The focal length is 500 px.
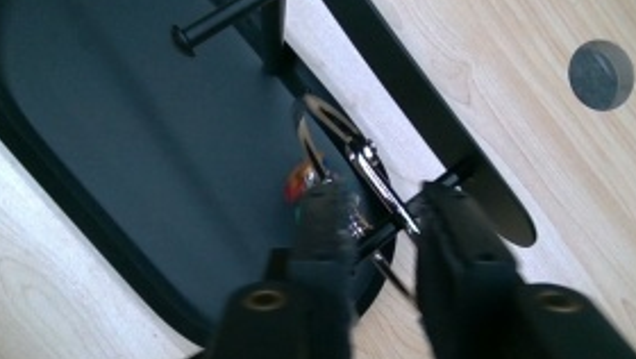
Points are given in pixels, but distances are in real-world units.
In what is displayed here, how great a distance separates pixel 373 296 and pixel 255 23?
0.606ft

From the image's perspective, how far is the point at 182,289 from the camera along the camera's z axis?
302 mm

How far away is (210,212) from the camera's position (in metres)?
0.305

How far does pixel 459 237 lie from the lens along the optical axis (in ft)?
0.270

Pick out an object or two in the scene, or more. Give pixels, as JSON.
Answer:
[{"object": "shiny metal key ring", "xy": [350, 155]}]

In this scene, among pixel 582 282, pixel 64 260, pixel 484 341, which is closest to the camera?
pixel 484 341

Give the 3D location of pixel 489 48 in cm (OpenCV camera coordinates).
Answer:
(11.6, -8.8, 33.3)

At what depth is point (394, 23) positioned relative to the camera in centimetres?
33.0

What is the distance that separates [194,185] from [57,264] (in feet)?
0.305

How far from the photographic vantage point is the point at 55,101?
0.996 feet

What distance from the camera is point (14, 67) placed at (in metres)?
0.304

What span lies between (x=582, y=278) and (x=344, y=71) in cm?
21.5

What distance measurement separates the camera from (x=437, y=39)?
0.331 meters

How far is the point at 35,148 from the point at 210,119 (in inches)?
4.06

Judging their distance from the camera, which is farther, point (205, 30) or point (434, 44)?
point (434, 44)

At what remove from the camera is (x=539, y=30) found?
1.108ft

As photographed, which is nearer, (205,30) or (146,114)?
(205,30)

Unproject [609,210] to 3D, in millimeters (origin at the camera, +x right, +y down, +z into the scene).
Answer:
(204, 21, 332)
